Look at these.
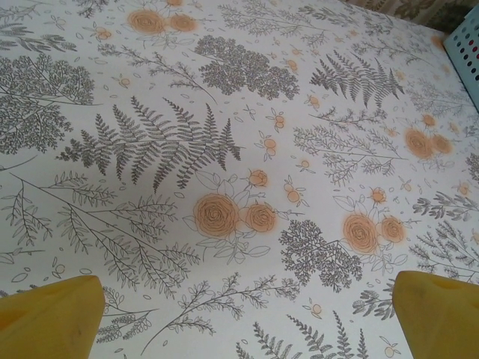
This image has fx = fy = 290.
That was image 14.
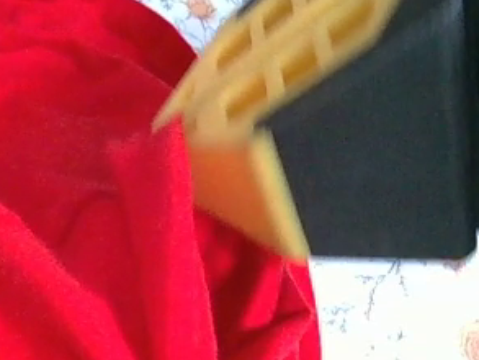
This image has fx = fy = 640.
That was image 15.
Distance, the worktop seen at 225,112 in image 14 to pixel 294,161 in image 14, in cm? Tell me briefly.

Approximately 8.9 cm.

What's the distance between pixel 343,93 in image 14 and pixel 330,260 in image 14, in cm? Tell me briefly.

Around 22.0 cm.

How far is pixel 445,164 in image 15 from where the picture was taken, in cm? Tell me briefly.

Depth: 12.0 cm.

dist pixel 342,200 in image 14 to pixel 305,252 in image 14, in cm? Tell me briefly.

I'd say 7.4 cm.

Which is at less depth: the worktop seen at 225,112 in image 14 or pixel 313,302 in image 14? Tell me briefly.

Pixel 313,302 in image 14 is in front.

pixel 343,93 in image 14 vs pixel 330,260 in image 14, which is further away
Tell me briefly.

Pixel 343,93 in image 14 is the farther one.

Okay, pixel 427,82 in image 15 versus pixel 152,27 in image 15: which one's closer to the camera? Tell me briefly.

I'd say pixel 427,82 in image 15.

